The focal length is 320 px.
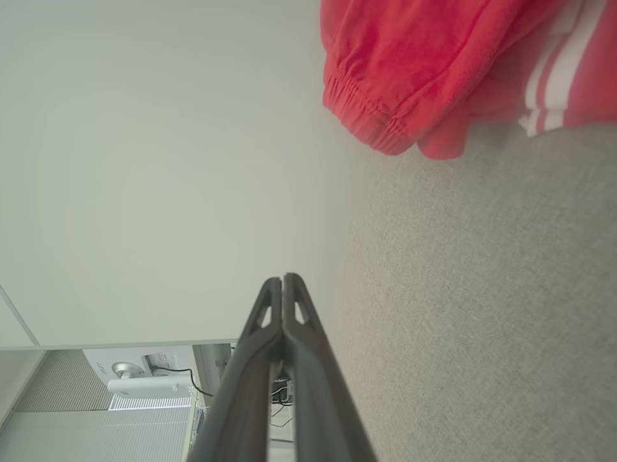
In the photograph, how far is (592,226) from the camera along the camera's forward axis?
0.127 metres

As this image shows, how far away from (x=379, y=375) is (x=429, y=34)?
11.24 inches

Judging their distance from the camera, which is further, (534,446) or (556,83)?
(534,446)

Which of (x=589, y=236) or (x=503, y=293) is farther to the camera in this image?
(x=503, y=293)

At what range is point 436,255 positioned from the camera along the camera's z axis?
219 millimetres

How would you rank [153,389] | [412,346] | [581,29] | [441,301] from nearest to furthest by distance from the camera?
[581,29]
[441,301]
[412,346]
[153,389]

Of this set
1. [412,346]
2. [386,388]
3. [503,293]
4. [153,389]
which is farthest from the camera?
[153,389]

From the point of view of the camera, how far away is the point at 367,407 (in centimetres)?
34.8

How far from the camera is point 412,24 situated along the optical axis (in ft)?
0.456

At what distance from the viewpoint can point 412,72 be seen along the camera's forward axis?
5.67 inches

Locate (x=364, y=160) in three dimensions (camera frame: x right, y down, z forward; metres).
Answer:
(0.059, -0.075, 0.355)

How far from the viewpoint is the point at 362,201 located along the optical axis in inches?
14.35

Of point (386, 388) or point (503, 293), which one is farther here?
point (386, 388)

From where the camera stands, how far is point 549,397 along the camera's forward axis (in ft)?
0.472

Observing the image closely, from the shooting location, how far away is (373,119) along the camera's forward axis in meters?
0.158

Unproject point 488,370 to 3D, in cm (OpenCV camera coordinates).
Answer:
(9.9, 7.7, 17.6)

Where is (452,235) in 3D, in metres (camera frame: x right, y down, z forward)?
(0.088, 0.003, 0.203)

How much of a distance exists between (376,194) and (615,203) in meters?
0.211

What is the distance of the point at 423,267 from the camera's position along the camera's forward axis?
0.234 m

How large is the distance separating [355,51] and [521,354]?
6.49 inches

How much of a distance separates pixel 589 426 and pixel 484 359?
0.054m

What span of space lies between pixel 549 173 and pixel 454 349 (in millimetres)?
115
